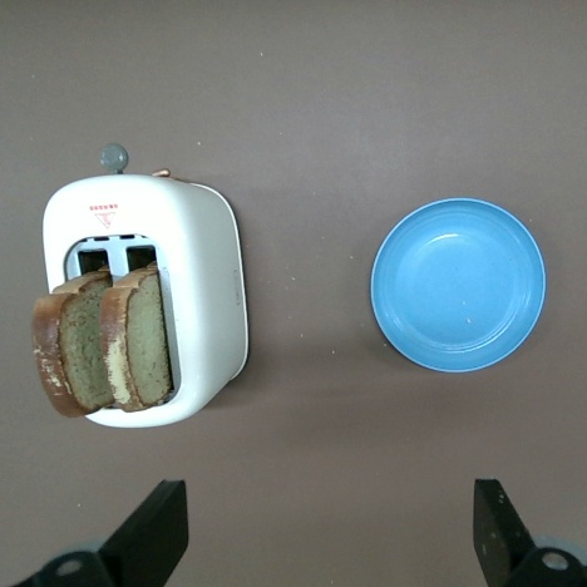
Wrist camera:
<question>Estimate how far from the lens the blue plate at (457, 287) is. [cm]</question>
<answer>Around 56.5 cm.</answer>
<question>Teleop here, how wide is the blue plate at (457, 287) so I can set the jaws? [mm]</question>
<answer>Close to 197 mm.</answer>
